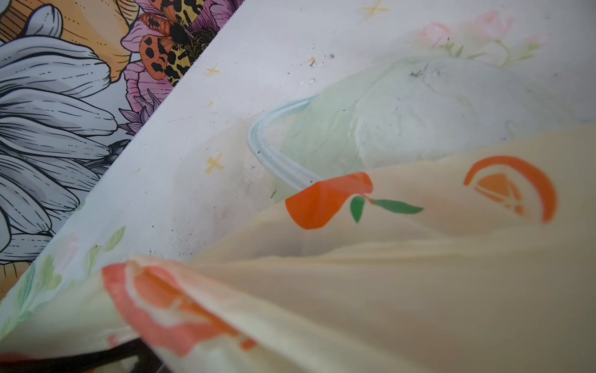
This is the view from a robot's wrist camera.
Estimate the left/right move needed to align the gripper with the banana at column 63, row 112. [mm] Left: 293 mm
What's the forward offset of the banana at column 63, row 112 from the fingertips along the tool axis? [mm] Roughly 231 mm
